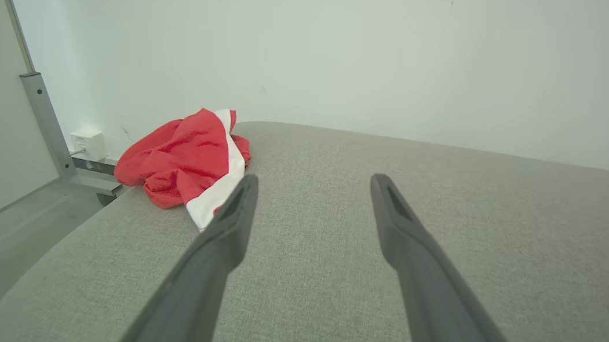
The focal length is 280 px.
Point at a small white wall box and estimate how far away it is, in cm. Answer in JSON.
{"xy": [87, 141], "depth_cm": 84.3}
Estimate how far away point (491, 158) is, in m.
0.468
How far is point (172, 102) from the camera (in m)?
0.797
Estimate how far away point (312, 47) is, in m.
0.654
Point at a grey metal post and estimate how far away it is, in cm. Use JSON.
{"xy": [47, 122], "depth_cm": 71.2}
